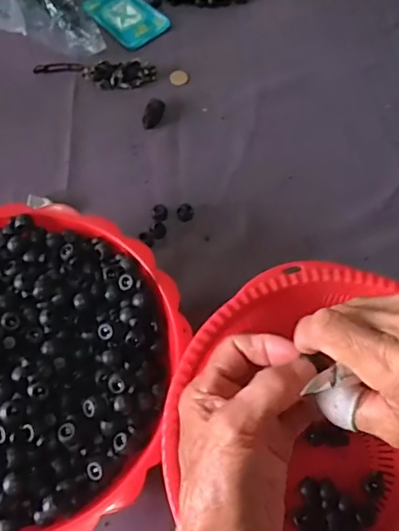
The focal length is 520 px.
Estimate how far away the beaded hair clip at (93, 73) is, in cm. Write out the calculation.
Edges: (34, 73), (156, 68)
Real size ~ 13.2 cm
Size in the image = sqrt((156 - 34)**2 + (73 - 68)**2) = 122 px
Distance = focal length * real size / size in the image = 520 * 13.2 / 122 = 56.3 cm
